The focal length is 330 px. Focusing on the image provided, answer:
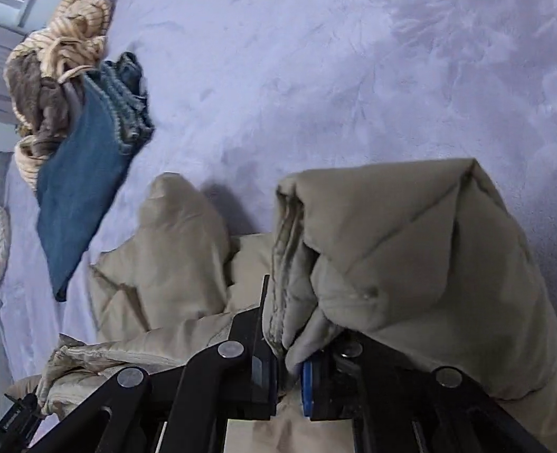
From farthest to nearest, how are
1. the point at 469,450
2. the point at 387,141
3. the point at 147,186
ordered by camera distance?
1. the point at 147,186
2. the point at 387,141
3. the point at 469,450

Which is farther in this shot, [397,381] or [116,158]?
[116,158]

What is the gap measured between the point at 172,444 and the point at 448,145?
186 millimetres

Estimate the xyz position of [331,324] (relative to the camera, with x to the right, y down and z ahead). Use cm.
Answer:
(1.3, 2.5, 7.9)

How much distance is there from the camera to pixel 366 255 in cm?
7.3

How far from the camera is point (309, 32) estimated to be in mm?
241

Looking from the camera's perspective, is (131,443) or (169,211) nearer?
(131,443)

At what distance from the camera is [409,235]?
2.95 inches

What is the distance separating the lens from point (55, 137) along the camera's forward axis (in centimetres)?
52.8

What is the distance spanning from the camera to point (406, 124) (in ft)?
0.589

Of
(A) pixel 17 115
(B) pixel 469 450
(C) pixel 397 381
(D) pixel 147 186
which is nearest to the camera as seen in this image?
(B) pixel 469 450

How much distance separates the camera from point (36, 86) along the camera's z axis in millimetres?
517

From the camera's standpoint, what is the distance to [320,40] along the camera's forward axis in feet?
0.752

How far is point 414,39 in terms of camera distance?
178 millimetres

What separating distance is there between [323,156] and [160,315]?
0.156 meters

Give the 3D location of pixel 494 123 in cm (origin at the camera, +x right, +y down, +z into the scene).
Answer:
(12.2, -5.6, 14.7)

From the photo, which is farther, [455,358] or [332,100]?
[332,100]

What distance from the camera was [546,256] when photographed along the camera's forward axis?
0.126m

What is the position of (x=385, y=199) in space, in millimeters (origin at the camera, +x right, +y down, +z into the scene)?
(27, -7, 78)

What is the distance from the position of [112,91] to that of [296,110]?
0.343 m

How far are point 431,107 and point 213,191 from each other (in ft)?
0.599

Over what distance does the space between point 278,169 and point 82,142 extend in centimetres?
44.2

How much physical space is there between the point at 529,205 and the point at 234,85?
27.0cm
